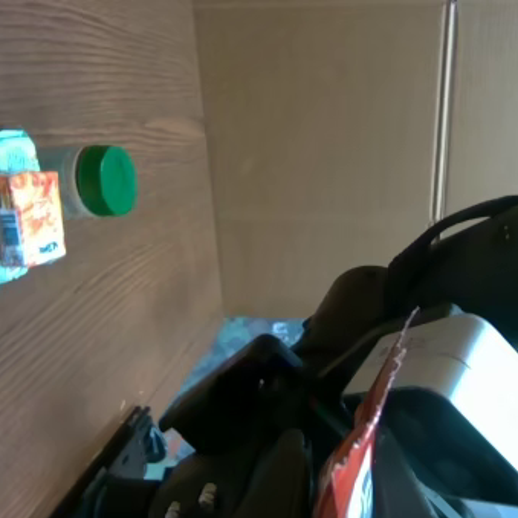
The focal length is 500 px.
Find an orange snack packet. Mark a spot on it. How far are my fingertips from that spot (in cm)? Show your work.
Where the fingertips would meet: pixel (323, 451), depth ≈ 9.5 cm
Orange snack packet: pixel (26, 205), depth ≈ 39.3 cm
Ahead = object depth − fingertip depth = 39.3 − 9.5 = 29.8 cm
Right of the fingertips ≈ -24.0 cm
Down from the fingertips ≈ -9.0 cm
Distance = √(ahead² + right² + down²) = √(29.8² + (-24.0)² + (-9.0)²) = 39.3 cm
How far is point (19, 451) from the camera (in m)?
0.45
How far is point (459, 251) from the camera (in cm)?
19.8
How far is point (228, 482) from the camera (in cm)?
15.8
